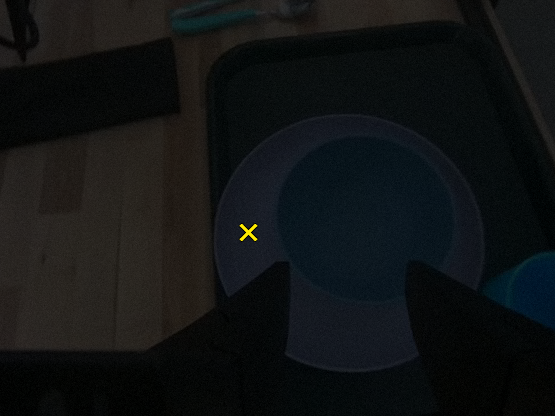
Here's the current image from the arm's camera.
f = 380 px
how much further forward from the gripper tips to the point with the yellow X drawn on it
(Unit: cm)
Close to 24.6 cm.
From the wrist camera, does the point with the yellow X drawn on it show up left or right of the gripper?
Left, that's it.
